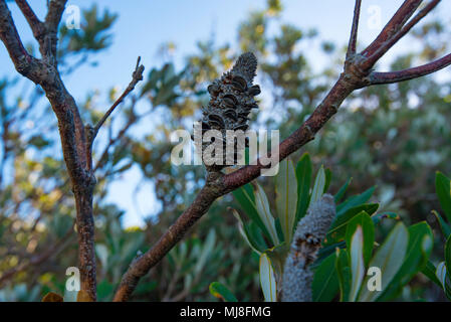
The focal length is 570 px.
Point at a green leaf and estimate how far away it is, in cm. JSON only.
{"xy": [286, 197], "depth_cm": 56.9}
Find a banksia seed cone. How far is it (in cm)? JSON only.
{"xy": [230, 105], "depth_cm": 53.6}
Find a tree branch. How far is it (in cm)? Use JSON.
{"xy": [121, 99], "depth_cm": 54.3}
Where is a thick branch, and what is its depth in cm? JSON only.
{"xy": [169, 237], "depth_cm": 53.7}
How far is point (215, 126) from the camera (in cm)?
53.3
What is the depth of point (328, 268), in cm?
51.3
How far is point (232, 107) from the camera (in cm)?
53.8
